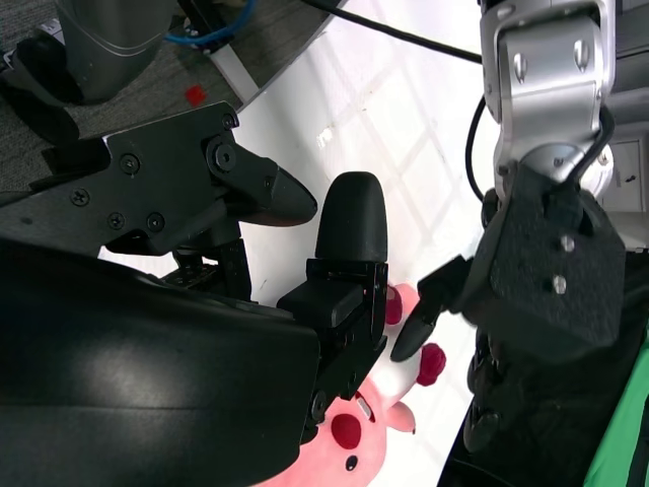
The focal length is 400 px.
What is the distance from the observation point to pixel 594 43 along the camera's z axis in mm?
187

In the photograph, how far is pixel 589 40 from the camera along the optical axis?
0.187 m
